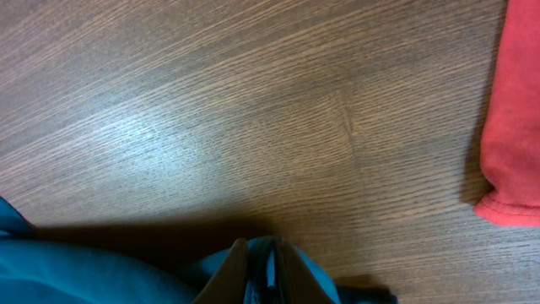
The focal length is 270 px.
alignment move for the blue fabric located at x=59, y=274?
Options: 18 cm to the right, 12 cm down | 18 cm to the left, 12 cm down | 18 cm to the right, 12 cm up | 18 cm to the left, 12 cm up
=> 18 cm to the left, 12 cm down
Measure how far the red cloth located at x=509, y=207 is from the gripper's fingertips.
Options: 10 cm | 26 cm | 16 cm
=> 16 cm
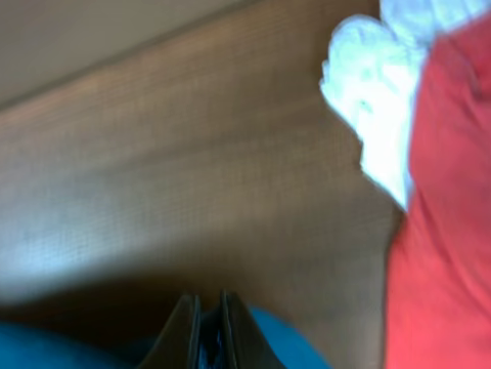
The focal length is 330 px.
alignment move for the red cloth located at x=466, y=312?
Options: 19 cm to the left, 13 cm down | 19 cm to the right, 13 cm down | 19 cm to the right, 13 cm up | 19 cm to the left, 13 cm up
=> 19 cm to the right, 13 cm down
